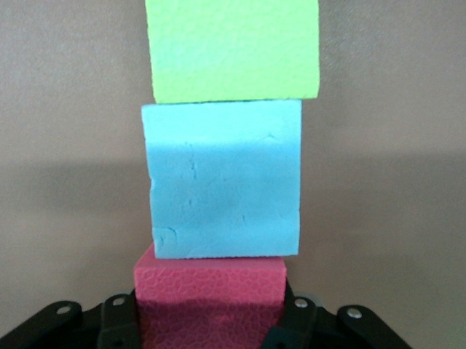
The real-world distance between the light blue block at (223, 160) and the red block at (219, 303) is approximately 0.059 metres.
